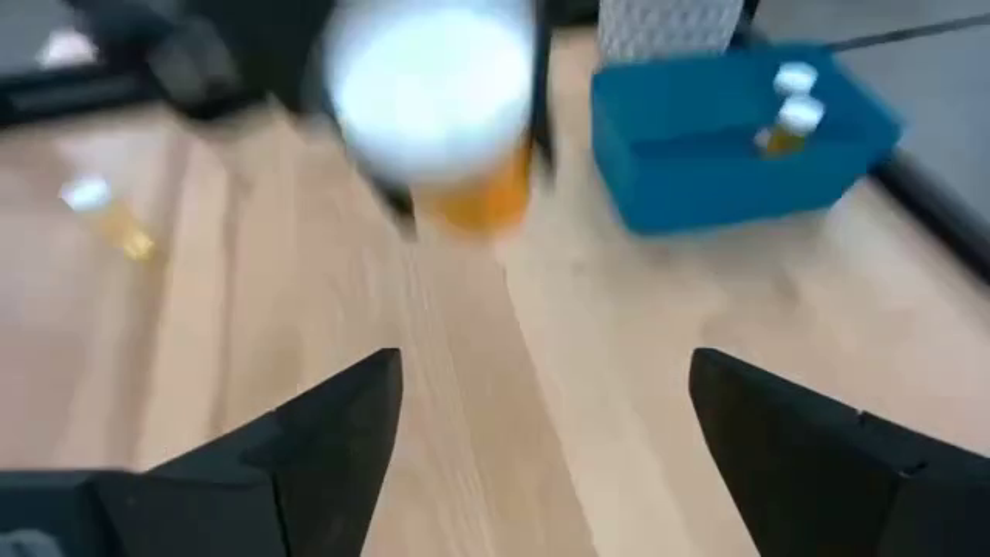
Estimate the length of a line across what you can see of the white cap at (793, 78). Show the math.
Physical size ~ 2.8 cm
Edges: (775, 78), (815, 78)
Apparent size = 815 - 775 = 40 px
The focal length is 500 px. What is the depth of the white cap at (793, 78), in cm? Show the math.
Distance = focal length * physical size / apparent size = 500 * 2.8 / 40 = 35.0 cm
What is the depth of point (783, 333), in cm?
31.3
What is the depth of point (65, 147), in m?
0.460
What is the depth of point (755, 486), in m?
0.084
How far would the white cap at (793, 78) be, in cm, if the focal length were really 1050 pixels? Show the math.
Distance = focal length * physical size / apparent size = 1050 * 2.8 / 40 = 73.5 cm
